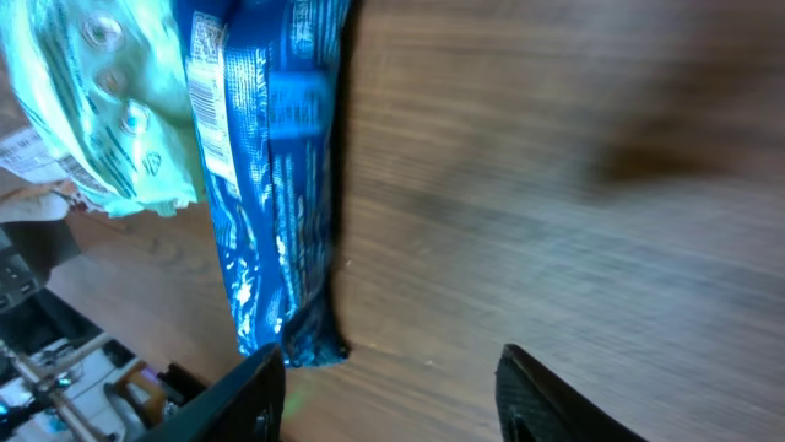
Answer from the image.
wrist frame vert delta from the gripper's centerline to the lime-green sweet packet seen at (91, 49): 0.07 m up
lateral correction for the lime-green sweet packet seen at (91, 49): left
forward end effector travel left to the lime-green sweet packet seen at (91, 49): 0.08 m
